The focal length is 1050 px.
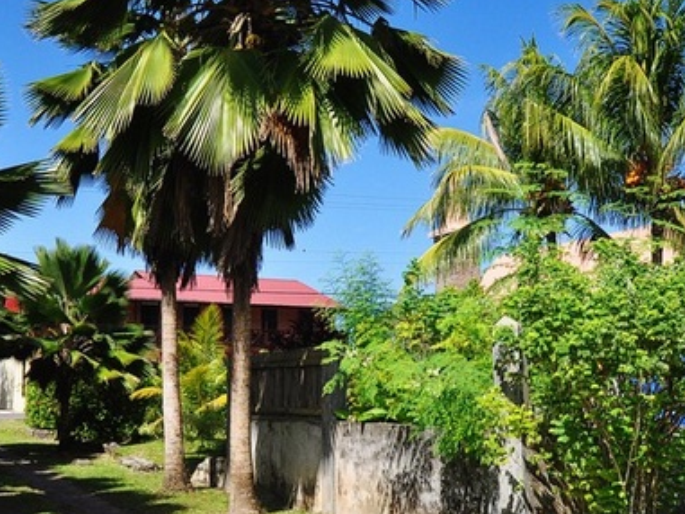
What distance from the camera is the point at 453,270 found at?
62.6 feet

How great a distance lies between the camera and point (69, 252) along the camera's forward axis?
24.7 m

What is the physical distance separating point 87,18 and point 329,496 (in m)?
6.42

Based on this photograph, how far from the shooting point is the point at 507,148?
19.1 metres

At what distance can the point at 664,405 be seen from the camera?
777 cm

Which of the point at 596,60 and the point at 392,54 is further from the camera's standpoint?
the point at 596,60

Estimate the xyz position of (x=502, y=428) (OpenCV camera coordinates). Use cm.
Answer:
(126, 136, 846)

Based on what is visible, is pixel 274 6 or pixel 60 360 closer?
pixel 274 6

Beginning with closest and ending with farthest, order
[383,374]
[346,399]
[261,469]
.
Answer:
[383,374]
[346,399]
[261,469]

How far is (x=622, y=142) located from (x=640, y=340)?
10885mm

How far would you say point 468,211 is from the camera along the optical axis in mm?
18603

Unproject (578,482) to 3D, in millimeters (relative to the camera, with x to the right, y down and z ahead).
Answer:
(1793, 1720, 8189)

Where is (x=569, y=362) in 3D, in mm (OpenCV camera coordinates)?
(1602, 742, 7570)

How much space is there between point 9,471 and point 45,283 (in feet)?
33.9

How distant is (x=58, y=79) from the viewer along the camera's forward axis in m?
12.9

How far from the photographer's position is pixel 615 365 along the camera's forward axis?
753cm

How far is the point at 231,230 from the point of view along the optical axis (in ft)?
41.1

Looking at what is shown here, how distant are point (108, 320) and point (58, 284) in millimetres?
1490

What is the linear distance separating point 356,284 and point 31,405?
2137 centimetres

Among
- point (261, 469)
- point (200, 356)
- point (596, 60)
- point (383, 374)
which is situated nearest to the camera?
point (383, 374)

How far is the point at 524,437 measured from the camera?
847 cm

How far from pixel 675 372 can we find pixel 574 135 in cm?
1036

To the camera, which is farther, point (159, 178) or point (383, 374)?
point (159, 178)
